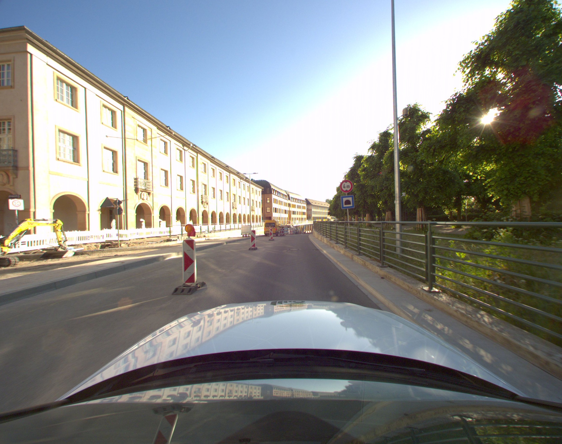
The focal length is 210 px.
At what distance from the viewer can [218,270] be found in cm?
705

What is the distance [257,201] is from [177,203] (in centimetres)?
4056

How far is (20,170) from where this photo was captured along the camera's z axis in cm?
1300

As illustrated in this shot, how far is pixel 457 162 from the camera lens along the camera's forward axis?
1114 cm

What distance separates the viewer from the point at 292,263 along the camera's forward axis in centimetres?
798

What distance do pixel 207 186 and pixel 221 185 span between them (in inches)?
242

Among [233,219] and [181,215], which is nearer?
[181,215]

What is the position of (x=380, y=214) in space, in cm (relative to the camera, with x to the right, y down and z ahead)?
(2182, -152, 4810)

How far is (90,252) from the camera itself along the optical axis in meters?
13.0

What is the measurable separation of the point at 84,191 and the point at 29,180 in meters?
3.28

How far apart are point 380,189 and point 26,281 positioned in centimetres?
2289

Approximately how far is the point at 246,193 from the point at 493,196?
53.8 meters

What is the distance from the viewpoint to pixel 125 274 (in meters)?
6.31

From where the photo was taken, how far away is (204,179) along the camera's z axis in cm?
3636

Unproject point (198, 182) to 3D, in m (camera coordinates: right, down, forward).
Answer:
(-14.01, -6.22, 34.14)

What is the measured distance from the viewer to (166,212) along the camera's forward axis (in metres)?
27.0

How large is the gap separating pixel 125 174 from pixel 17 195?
769 centimetres

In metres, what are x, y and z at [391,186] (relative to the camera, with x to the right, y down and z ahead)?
(8.07, -2.57, 15.91)

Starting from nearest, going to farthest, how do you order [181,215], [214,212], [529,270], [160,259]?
[529,270], [160,259], [181,215], [214,212]

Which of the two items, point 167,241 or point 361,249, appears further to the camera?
point 167,241

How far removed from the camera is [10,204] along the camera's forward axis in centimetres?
1184

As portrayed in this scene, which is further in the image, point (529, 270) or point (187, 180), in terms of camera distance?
point (187, 180)

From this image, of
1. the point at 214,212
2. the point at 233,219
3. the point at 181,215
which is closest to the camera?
the point at 181,215
